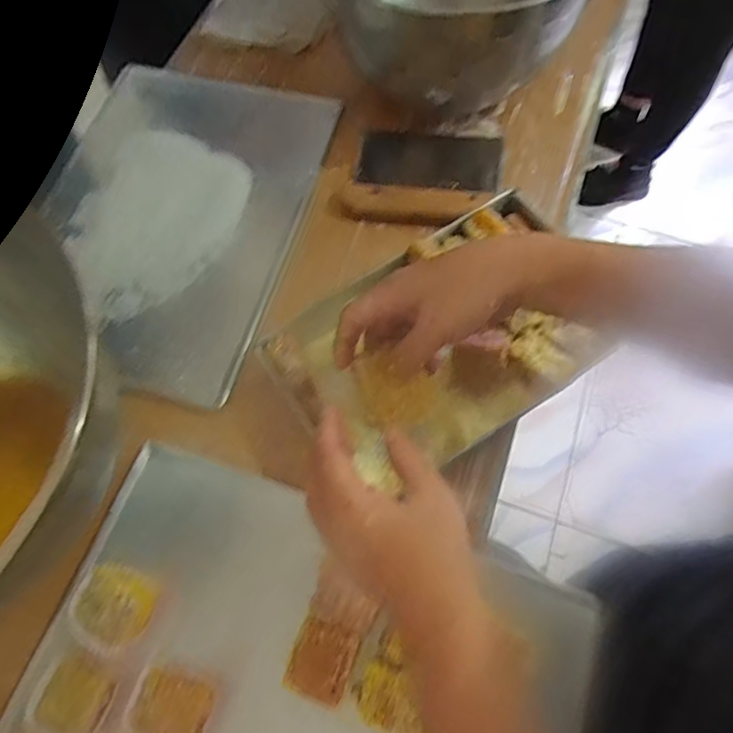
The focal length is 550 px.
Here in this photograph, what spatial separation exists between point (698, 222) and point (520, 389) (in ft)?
5.555

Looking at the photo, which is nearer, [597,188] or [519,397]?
[519,397]

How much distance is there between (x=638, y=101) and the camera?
1.579 metres

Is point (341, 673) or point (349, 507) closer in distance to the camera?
point (349, 507)

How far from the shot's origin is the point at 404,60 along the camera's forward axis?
481 millimetres

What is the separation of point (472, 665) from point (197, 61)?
672 millimetres

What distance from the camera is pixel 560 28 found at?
49.4 cm

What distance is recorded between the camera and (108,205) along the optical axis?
548 mm

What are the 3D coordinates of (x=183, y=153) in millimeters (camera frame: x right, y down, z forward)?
(-189, -221, 566)

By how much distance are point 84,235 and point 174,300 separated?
0.129m

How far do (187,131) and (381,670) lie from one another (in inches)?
20.92

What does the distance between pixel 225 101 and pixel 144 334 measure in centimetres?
27.7

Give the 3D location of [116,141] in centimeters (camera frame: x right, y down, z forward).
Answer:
(-26.0, -23.4, 57.0)

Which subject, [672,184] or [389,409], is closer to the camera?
[389,409]

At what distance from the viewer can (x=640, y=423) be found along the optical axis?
1.288 m

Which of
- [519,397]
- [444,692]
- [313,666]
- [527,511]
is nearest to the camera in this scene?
[444,692]

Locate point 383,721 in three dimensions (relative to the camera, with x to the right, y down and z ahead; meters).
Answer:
(0.011, 0.220, 0.338)

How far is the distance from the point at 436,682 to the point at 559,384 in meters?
0.240

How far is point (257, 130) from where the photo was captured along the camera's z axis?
566 mm

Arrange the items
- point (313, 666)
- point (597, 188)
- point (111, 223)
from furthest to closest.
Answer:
point (597, 188) → point (111, 223) → point (313, 666)

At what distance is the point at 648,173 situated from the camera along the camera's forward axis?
156.7 centimetres

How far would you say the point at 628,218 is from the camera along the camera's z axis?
1.532m

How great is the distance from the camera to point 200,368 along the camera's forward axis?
0.461m
